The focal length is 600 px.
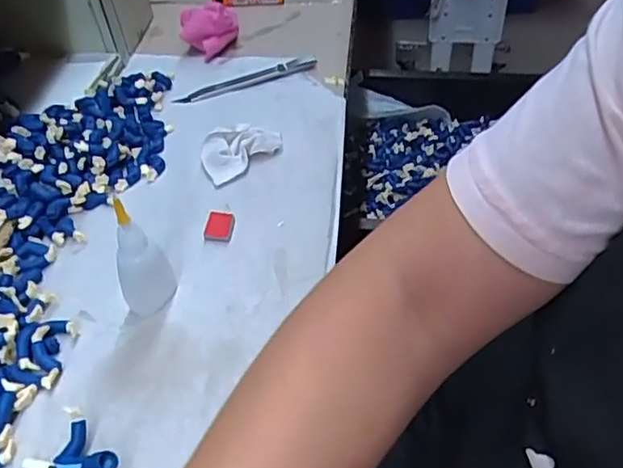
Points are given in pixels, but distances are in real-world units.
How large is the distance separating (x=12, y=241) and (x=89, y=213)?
0.055 metres

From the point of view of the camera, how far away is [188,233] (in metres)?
0.429

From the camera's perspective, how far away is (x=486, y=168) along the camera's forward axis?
0.860 ft

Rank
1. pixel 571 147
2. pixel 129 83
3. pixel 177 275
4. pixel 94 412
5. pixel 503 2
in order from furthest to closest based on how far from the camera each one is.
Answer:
pixel 503 2 → pixel 129 83 → pixel 177 275 → pixel 94 412 → pixel 571 147

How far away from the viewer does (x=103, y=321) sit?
0.387m

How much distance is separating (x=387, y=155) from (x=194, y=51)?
32.2 centimetres

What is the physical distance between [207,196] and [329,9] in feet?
1.113

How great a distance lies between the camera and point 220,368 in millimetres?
360

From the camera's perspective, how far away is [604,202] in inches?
9.38

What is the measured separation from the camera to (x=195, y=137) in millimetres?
496

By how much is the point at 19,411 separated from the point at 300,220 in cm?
21.1

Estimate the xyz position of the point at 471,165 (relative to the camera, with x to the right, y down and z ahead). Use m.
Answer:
(0.072, -0.031, 0.269)

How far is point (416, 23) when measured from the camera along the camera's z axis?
1.687 m

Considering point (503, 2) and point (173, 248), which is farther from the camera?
point (503, 2)

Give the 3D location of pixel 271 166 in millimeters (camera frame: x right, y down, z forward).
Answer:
(-32, -54, 478)

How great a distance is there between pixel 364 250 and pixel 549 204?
0.091 meters

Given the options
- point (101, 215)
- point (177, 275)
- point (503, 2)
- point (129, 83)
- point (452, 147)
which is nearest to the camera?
point (177, 275)

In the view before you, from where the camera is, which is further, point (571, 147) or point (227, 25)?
point (227, 25)

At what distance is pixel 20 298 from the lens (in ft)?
1.297

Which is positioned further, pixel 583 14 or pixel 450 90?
pixel 583 14

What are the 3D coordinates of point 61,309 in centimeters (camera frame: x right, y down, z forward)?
(-16.0, 4.8, 39.2)

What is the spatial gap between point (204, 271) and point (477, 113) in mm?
570

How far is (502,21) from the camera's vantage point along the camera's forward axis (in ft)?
4.443
